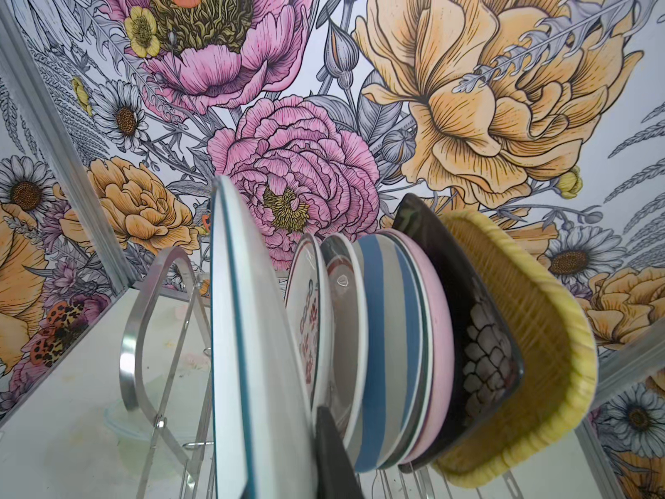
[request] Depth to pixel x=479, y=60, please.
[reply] Close to 0.389 m.
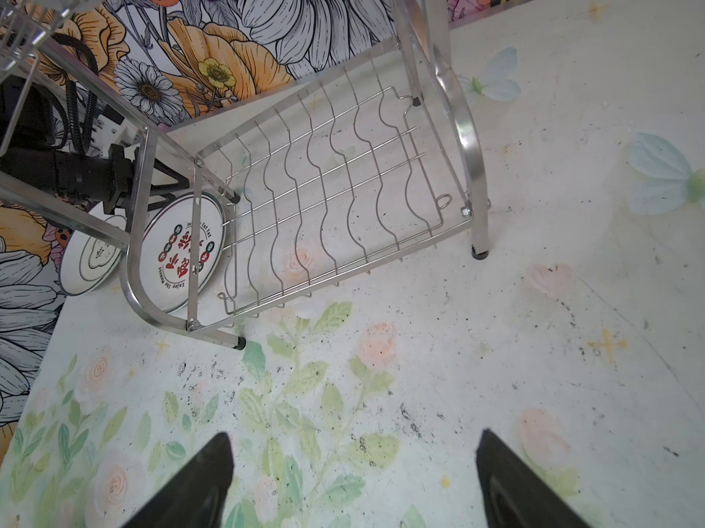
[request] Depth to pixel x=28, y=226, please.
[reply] Close to 0.562 m.
